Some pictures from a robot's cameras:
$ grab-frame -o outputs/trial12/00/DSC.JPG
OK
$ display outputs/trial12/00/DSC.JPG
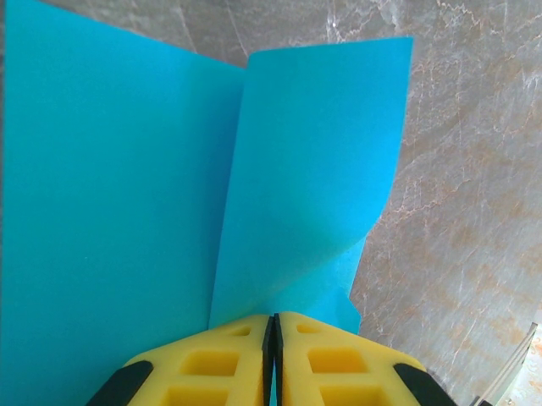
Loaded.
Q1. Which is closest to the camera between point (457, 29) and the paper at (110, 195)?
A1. The paper at (110, 195)

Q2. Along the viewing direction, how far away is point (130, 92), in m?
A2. 0.053 meters

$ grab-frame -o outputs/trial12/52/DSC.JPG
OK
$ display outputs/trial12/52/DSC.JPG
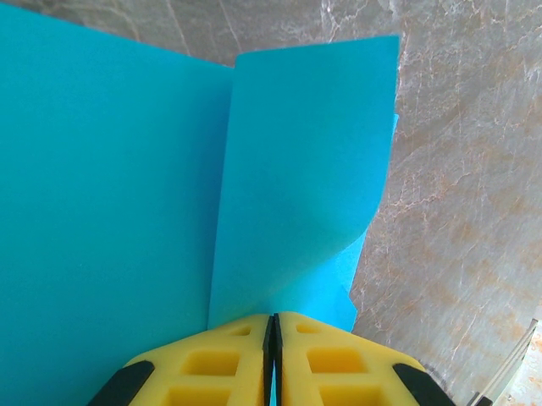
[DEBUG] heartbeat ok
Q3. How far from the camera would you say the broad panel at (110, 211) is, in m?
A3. 0.056 meters

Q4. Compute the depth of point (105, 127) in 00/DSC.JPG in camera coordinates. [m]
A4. 0.052 meters

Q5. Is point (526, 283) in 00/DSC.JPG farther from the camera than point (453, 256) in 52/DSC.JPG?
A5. Yes

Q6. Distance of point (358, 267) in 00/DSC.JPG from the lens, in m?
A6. 0.116 meters

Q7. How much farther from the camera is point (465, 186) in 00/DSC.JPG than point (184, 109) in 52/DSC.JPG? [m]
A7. 0.099 meters

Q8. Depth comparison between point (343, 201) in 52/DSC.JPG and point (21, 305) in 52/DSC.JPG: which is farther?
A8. Point (343, 201) in 52/DSC.JPG

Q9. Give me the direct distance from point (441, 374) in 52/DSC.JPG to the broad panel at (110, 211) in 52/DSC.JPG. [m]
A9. 0.267 meters

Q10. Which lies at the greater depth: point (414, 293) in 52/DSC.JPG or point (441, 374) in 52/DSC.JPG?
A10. Point (441, 374) in 52/DSC.JPG

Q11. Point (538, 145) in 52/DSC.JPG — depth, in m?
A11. 0.218 meters

